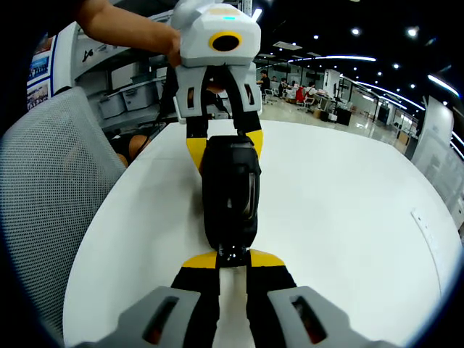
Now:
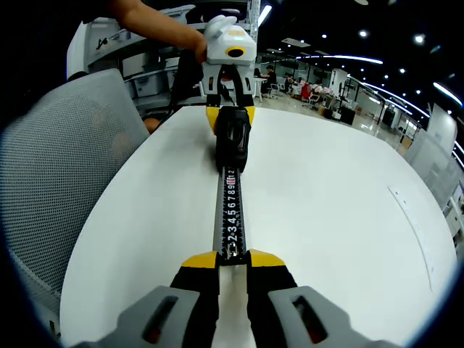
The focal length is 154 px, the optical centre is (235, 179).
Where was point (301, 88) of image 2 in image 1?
[296, 92]
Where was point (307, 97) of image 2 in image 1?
[301, 101]
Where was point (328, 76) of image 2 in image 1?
[321, 77]
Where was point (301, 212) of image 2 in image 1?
[331, 290]
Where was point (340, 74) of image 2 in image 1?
[333, 74]
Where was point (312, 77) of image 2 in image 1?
[305, 79]
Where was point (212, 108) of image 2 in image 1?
[196, 140]
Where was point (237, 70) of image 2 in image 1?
[231, 74]
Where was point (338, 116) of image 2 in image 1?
[335, 117]
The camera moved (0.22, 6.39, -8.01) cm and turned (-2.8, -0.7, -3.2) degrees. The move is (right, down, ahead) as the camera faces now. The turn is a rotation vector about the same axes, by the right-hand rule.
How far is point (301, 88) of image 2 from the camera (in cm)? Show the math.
Match in image 1: (296, 92)
Lens distortion: too large to triangulate
Depth ≈ 409.6 cm
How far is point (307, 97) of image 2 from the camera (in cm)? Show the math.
Match in image 1: (301, 101)
Lens distortion: too large to triangulate
Depth ≈ 405.7 cm
